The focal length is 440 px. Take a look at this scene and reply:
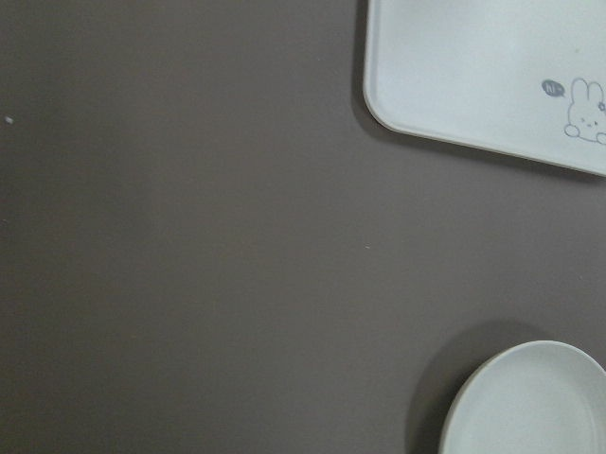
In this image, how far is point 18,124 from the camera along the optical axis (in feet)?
0.942

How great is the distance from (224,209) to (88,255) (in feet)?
0.316

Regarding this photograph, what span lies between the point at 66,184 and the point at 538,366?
401mm

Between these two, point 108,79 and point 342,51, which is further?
point 342,51

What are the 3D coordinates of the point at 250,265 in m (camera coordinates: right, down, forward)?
(-0.039, 0.026, 0.326)

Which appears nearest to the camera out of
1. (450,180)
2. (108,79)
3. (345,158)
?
(108,79)

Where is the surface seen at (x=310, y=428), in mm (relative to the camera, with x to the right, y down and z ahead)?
(5, 149, 329)

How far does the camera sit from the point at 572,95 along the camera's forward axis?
42.7 centimetres

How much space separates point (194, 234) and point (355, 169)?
5.38 inches

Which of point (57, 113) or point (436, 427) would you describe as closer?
point (57, 113)

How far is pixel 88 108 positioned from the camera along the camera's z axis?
30.1 cm

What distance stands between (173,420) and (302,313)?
116 mm

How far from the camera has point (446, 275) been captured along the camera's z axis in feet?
1.224

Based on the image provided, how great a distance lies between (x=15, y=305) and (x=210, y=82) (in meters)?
0.201

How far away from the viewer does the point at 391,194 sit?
1.193ft

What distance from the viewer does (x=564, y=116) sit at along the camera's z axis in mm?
422

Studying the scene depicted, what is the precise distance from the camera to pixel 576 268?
41.8cm

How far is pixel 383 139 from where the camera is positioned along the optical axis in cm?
36.6

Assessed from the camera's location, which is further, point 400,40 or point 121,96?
point 400,40

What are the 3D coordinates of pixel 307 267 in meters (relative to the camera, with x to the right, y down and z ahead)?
(0.003, 0.029, 0.338)

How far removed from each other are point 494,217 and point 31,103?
0.372 meters

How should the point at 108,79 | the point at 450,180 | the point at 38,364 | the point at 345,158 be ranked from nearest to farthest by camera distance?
the point at 38,364 < the point at 108,79 < the point at 345,158 < the point at 450,180

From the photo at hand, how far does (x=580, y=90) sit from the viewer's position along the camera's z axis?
43.1cm
